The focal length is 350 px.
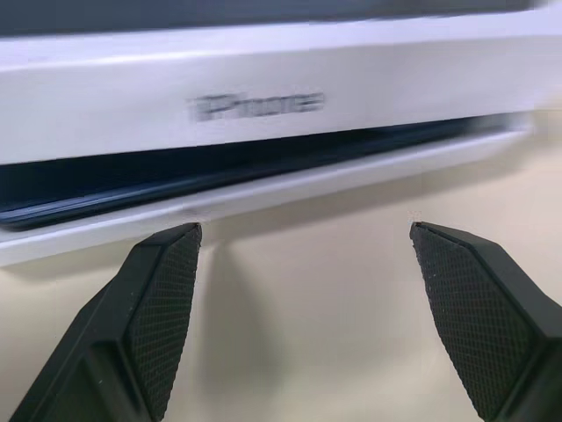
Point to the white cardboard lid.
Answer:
(263,100)

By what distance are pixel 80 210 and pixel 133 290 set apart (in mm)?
38

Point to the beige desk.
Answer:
(306, 298)

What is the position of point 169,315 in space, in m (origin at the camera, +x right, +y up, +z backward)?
(-0.023, -0.022, -0.073)

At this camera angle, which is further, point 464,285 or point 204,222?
point 204,222

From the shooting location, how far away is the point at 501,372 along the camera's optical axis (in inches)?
2.45

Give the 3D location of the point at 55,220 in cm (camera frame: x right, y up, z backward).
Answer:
(-5.6, -0.2, -8.7)

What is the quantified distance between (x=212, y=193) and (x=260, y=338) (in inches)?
1.82

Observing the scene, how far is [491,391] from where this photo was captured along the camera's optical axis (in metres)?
0.064

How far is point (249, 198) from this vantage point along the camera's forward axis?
10.1 centimetres

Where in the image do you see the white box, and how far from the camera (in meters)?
(263,189), 0.100 meters

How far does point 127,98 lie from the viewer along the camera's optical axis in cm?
7.0

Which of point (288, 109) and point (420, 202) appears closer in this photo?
point (288, 109)

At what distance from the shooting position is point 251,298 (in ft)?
0.363

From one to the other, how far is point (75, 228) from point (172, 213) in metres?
0.024

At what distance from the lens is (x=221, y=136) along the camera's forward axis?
8.1cm

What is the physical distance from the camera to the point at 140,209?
0.093m

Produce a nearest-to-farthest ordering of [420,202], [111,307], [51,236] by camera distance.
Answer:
[111,307]
[51,236]
[420,202]

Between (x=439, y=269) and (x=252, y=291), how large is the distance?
0.184 ft

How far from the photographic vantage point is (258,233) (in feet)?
0.386
